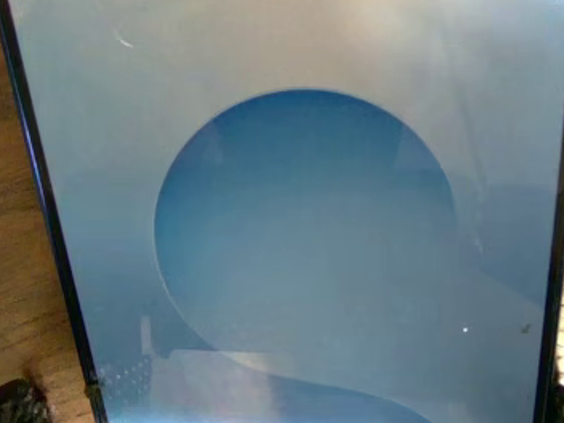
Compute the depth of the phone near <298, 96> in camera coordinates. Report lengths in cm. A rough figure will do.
8 centimetres
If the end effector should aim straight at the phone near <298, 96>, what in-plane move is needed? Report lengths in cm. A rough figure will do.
Right by 0 centimetres, up by 6 centimetres
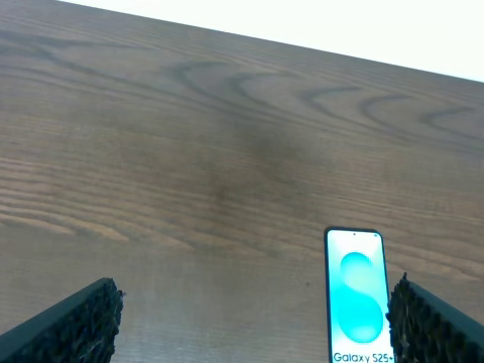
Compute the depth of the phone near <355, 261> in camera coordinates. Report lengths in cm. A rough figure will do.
40 centimetres
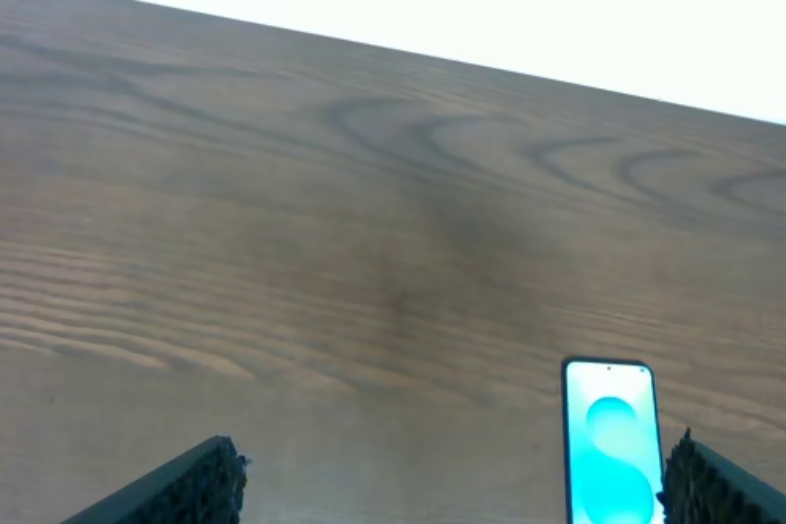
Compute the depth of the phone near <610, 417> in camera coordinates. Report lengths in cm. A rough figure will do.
40 centimetres
